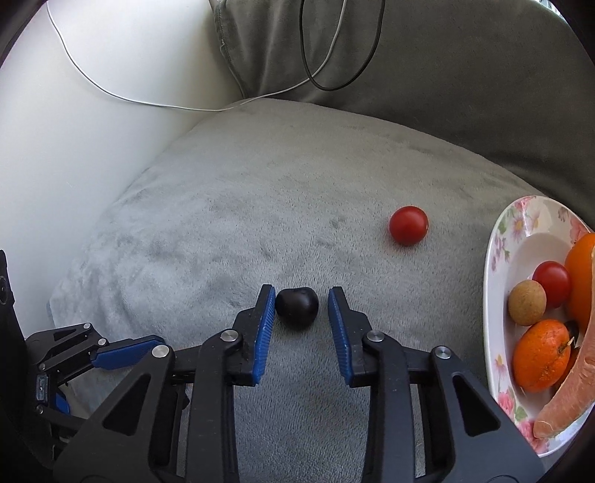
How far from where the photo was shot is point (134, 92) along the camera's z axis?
211 millimetres

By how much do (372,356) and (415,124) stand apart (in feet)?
0.827

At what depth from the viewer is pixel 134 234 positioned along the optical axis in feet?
0.630

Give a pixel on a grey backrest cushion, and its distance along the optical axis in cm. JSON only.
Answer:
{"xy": [446, 74], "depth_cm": 14.8}

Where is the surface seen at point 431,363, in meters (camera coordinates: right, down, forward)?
(0.047, 0.045, 0.062)

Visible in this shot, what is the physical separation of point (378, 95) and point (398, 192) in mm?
145

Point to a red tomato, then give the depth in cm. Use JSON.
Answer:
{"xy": [408, 226], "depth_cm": 12.6}

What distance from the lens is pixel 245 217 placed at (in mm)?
176

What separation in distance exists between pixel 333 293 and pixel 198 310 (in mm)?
89

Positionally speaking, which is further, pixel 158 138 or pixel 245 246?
pixel 158 138

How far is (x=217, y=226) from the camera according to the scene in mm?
176

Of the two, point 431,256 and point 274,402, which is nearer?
point 274,402

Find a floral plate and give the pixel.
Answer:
(500, 245)

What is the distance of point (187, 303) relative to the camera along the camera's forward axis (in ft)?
0.461

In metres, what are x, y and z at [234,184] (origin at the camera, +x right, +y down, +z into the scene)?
(-0.059, -0.046, 0.201)

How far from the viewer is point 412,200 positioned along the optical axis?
154mm

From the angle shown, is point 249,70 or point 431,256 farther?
point 249,70

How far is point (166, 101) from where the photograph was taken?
259 millimetres

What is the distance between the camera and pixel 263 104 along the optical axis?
29.0cm

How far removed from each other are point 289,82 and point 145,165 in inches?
9.76

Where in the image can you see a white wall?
(74,149)
